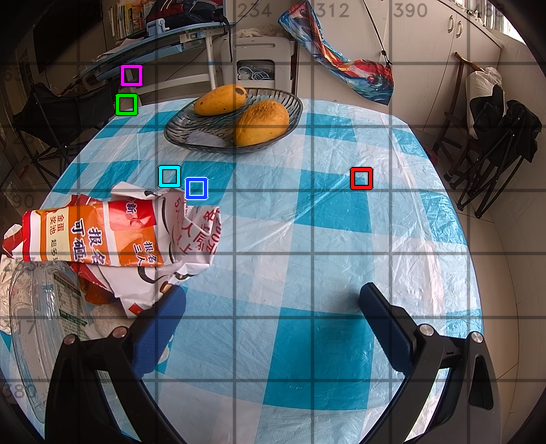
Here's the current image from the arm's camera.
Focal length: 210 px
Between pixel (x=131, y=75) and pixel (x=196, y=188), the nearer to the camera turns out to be pixel (x=196, y=188).
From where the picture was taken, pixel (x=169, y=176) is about 17 cm away.
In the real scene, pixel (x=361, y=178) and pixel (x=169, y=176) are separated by 17 cm, point to point.
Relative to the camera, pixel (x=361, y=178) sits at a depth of 16 cm.
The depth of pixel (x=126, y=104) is 94 cm.
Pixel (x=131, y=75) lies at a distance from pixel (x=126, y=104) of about 21 cm.
